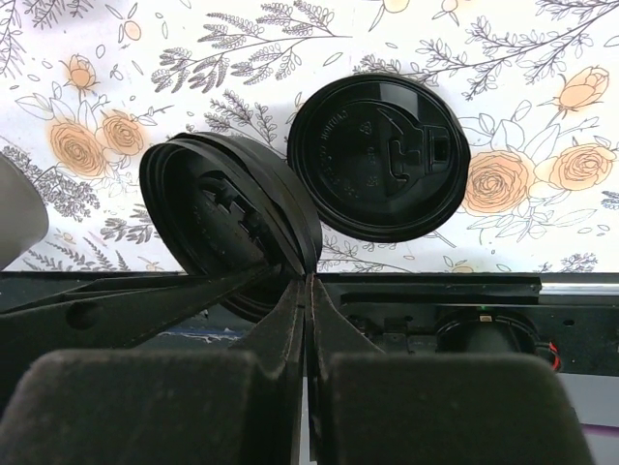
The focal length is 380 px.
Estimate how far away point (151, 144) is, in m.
0.24
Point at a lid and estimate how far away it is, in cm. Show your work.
Position in the image: (379, 152)
Edges: (336, 80), (427, 234)
Apparent size = √((427 − 336)² + (234 − 80)²) = 179 px
Physical size ≈ 9.6 cm
Distance from the camera = focal length × physical size ÷ apparent size = 380 × 9.6 ÷ 179 = 20.4 cm
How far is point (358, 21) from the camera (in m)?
0.17
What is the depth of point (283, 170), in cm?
16.3
